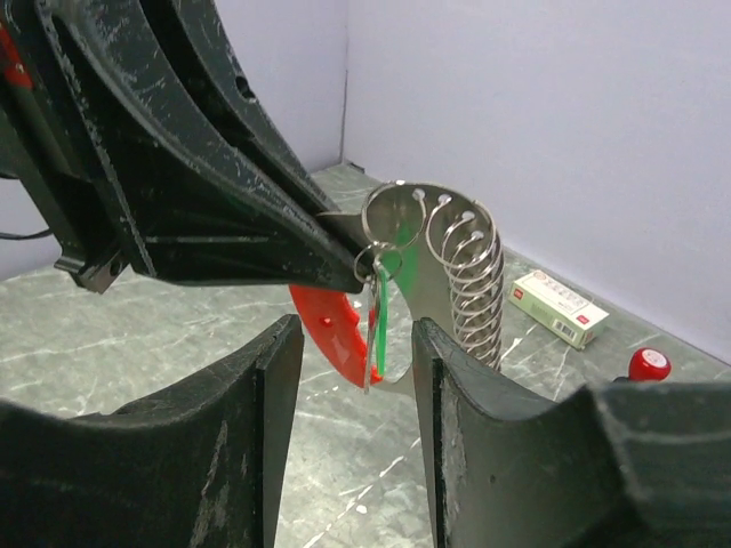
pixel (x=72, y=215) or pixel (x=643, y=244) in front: pixel (x=72, y=215)
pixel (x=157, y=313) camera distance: 54.4 cm
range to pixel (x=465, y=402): 7.7 cm
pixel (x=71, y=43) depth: 10.5 cm
